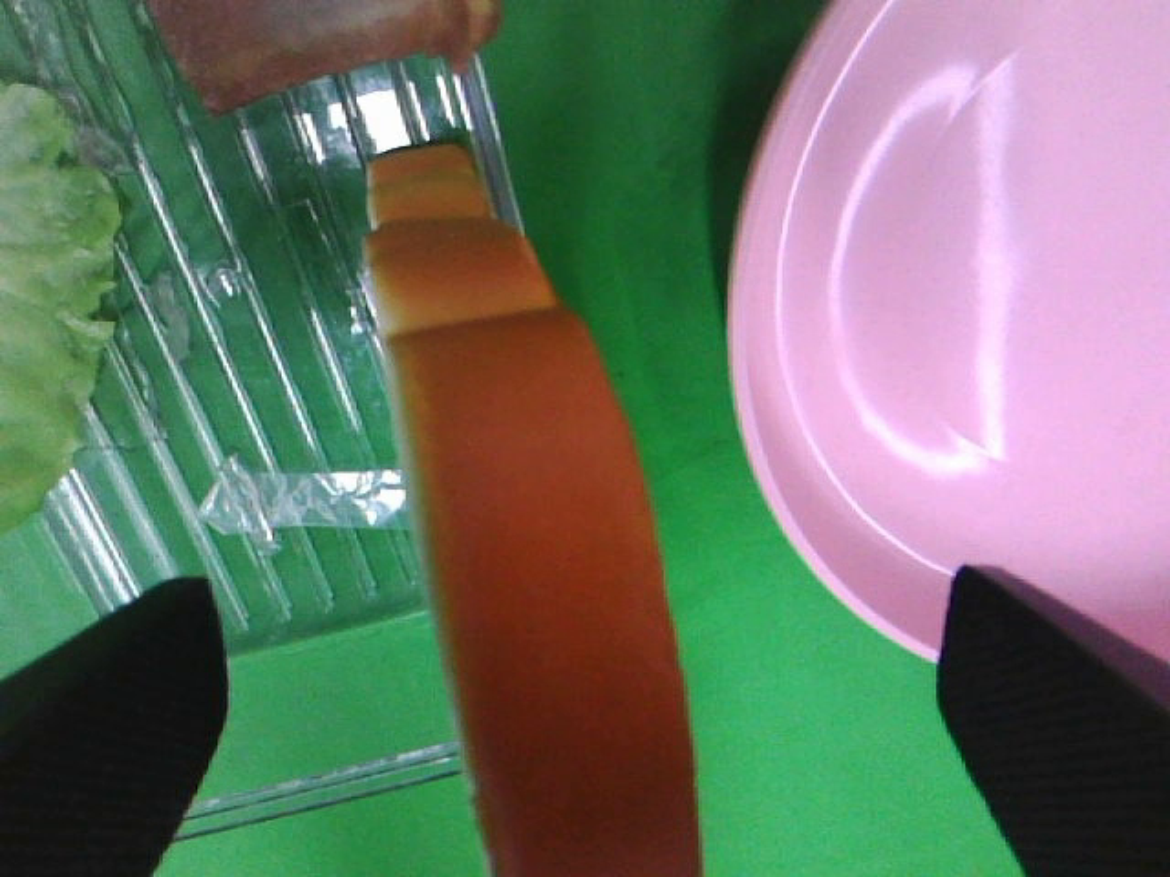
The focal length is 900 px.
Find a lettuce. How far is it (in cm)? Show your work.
Pixel: (59, 201)
Opposite edges: (60, 103), (60, 479)
Span in pixels = 479 − 103 = 376 px
True span ≈ 7.9 cm
Distance from the camera = focal length × true span ÷ span in pixels = 900 × 7.9 ÷ 376 = 18.9 cm
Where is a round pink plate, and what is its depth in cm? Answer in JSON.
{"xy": [953, 265], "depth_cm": 20.1}
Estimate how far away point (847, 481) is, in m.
0.210
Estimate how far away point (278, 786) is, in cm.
25.2
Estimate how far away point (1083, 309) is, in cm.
21.0
